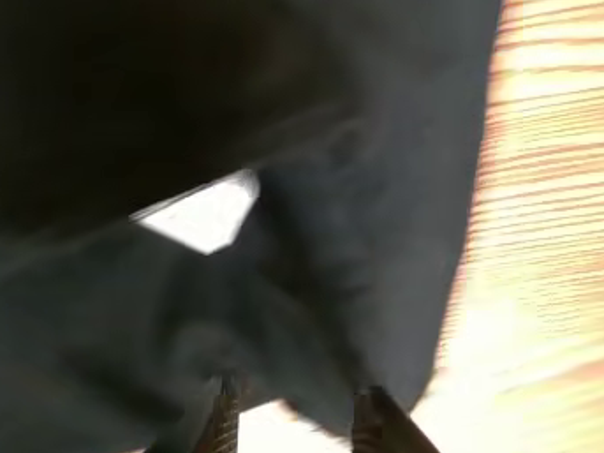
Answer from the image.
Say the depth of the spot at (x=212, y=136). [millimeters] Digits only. 191
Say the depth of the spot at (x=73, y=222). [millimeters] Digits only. 199
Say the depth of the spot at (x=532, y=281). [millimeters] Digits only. 236
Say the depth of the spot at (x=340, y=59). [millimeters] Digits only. 184
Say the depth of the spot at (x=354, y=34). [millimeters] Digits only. 181
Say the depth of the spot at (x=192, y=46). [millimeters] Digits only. 178
